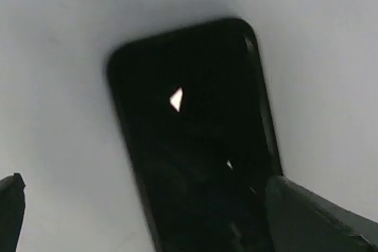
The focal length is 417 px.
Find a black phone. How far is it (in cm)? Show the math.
Pixel: (197, 154)
Edges: (136, 179), (277, 152)
Span in the image = √((277 - 136)² + (179 - 152)²) = 144 px
Actual span ≈ 7.5 cm
Depth = focal length · actual span / span in the image = 417 · 7.5 / 144 = 21.7 cm
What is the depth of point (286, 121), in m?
0.209
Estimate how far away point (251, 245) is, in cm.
22.4
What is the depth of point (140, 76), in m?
0.208
